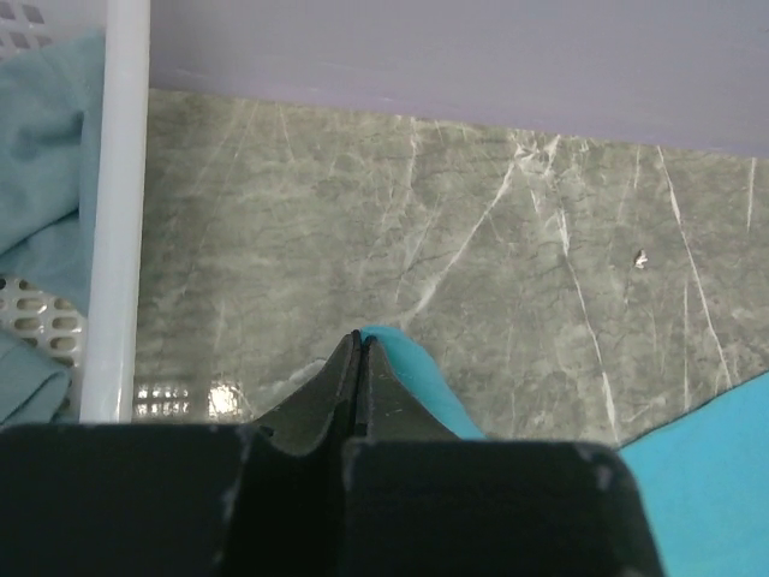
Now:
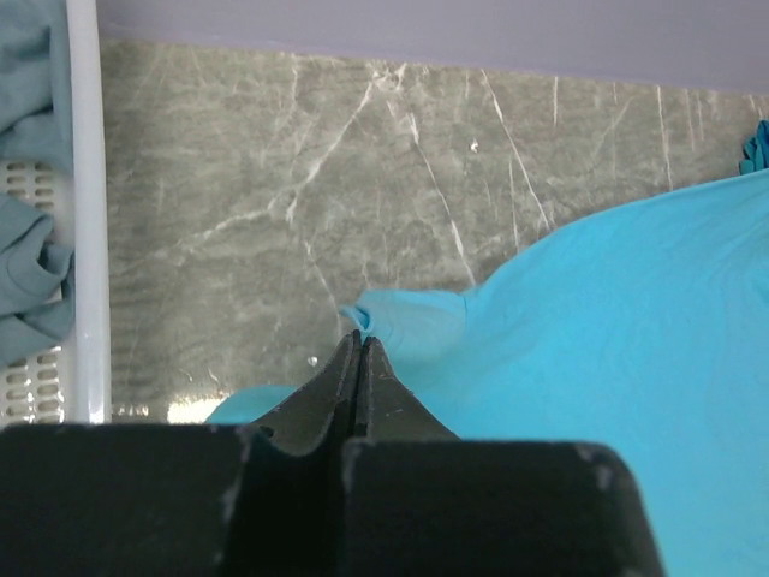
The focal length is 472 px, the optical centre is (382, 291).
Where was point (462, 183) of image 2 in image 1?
[620, 315]
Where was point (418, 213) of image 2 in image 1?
[560, 361]
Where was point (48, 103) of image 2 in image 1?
[75, 208]
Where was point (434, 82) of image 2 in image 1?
[594, 164]
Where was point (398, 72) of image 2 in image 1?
[548, 149]
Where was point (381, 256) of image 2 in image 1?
[507, 425]
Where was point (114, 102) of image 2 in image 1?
[171, 185]
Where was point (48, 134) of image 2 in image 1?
[72, 253]
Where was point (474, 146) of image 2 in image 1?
[640, 260]
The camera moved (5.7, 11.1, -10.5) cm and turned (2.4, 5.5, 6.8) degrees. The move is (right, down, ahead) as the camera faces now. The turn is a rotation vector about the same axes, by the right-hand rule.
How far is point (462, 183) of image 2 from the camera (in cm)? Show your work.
In image 1: (620, 315)
Lens distortion: small
With the camera's turn undone = (620, 315) rotated by (-2.4, -5.5, -6.8) degrees = (568, 309)
Disparity in y = 309 - 183 = 126 px
Pixels from centre = 309 - 291 = 18 px
Depth = (focal length * move down - pixels from centre * move ahead) / disparity = (472 * 11.1 - 18 * (-10.5)) / 126 = (5239.2 - (-189)) / 126 = 5428.2 / 126 = 43.1 cm
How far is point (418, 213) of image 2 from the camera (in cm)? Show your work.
In image 1: (560, 361)
Lens distortion: small
With the camera's turn undone = (560, 361) rotated by (-2.4, -5.5, -6.8) degrees = (519, 360)
Disparity in y = 360 - 213 = 147 px
Pixels from centre = 360 - 291 = 69 px
Depth = (focal length * move down - pixels from centre * move ahead) / disparity = (472 * 11.1 - 69 * (-10.5)) / 147 = (5239.2 - (-724.5)) / 147 = 5963.7 / 147 = 40.6 cm
